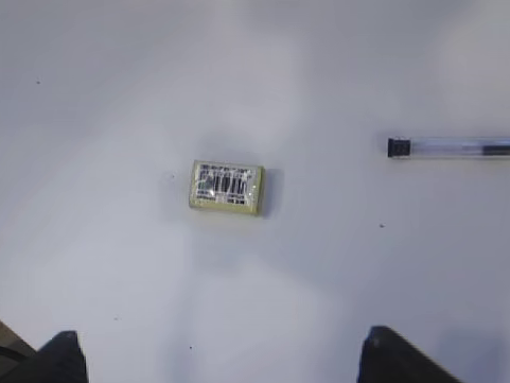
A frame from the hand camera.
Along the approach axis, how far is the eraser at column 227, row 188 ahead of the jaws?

~117 millimeters

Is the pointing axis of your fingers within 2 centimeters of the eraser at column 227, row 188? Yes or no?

yes

